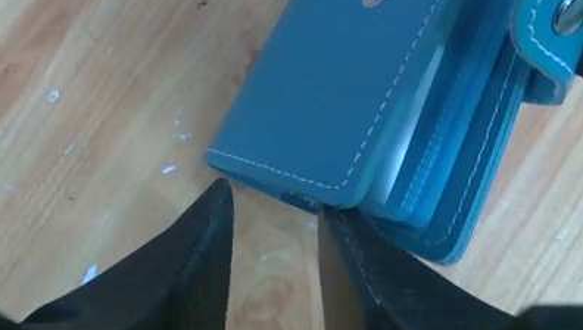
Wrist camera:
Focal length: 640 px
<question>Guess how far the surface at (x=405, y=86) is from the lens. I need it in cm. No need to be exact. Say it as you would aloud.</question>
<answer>thirteen centimetres</answer>
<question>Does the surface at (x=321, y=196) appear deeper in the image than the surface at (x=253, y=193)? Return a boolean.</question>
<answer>false</answer>
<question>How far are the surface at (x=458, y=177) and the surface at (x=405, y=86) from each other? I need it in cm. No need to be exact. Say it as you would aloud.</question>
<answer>two centimetres</answer>
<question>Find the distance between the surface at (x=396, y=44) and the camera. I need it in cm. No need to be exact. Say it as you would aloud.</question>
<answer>fourteen centimetres</answer>
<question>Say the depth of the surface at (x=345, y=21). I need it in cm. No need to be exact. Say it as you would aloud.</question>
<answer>fifteen centimetres</answer>
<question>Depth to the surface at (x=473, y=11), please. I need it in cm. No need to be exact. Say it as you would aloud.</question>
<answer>fourteen centimetres</answer>
